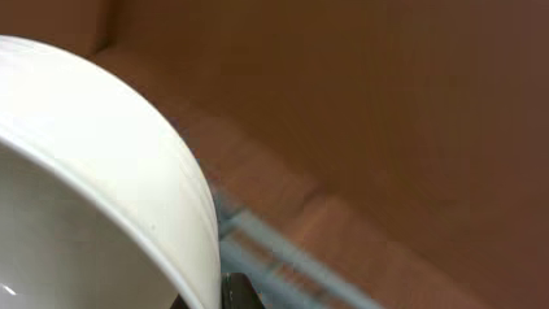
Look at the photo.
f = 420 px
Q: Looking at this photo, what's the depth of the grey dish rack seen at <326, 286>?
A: approx. 381 mm
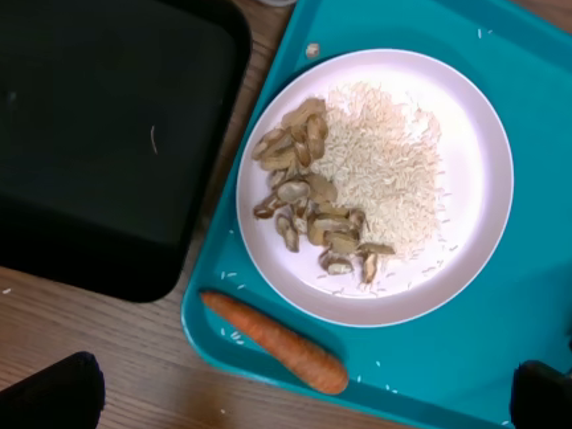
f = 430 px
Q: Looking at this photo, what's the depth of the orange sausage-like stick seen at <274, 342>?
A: approx. 302 mm
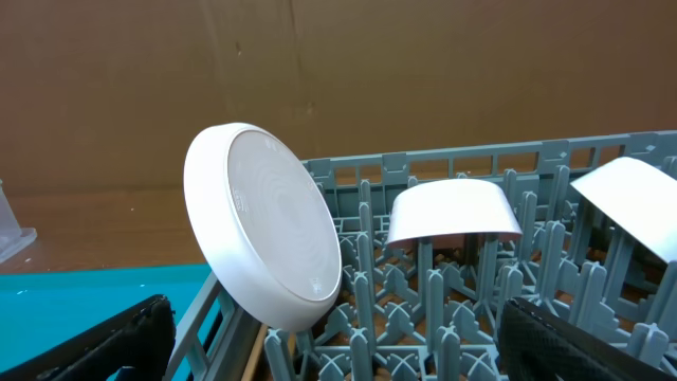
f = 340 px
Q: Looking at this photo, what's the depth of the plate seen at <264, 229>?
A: approx. 245 mm
